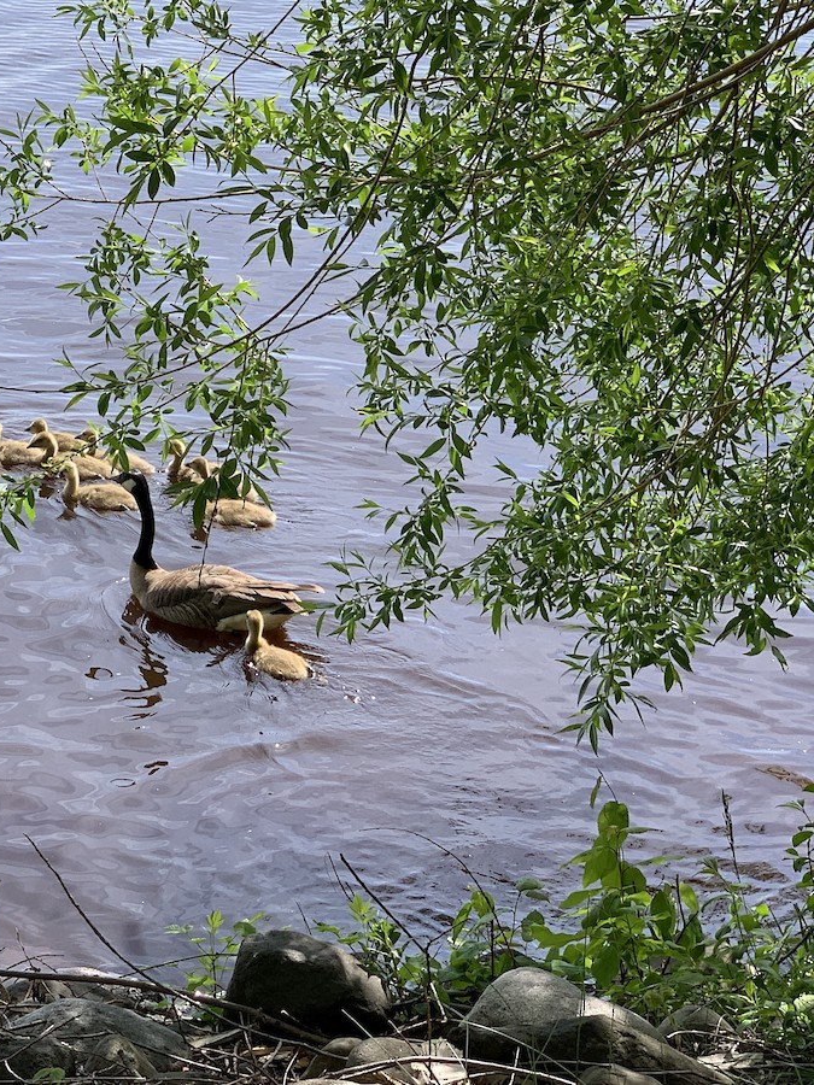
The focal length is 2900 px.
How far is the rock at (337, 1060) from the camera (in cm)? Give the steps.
Edge pixels: (311, 1078), (354, 1037)
Real size ≈ 20.5 cm
Apparent size = √((354 − 311)² + (1078 − 1037)²) = 59 px
Depth = focal length × real size ÷ apparent size = 2900 × 20.5 ÷ 59 = 1007.6 cm
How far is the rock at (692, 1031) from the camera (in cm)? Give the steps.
Edge pixels: (658, 1029), (735, 1029)
Real size ≈ 27.1 cm
Apparent size = 735 − 658 = 77 px
Depth = focal length × real size ÷ apparent size = 2900 × 27.1 ÷ 77 = 1020.6 cm
